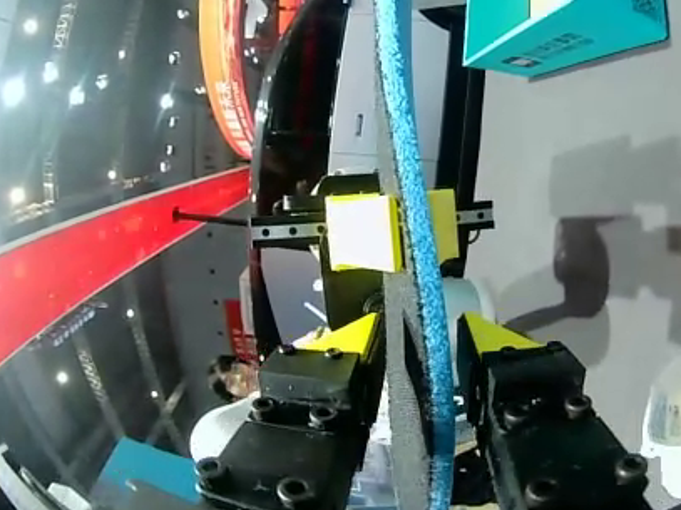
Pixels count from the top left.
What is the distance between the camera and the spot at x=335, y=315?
21.3 centimetres from the camera.

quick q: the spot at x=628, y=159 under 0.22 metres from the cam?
no

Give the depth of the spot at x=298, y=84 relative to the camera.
Looks like 239.3 centimetres.

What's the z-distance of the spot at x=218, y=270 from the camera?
About 592.8 centimetres from the camera.

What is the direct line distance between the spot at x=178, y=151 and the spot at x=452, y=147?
approx 496.0 centimetres

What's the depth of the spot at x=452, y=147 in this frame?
Roughly 250.4 centimetres.

